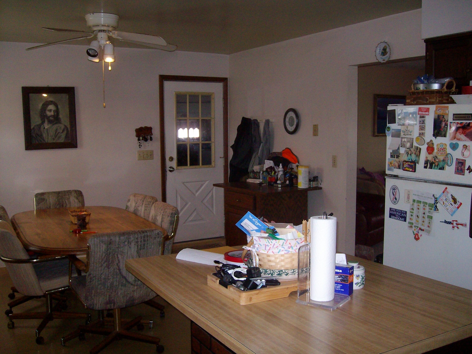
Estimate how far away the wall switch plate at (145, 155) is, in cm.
570.9
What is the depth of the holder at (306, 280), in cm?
162.9
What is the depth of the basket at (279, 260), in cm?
183.0
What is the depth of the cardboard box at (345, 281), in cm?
167.8
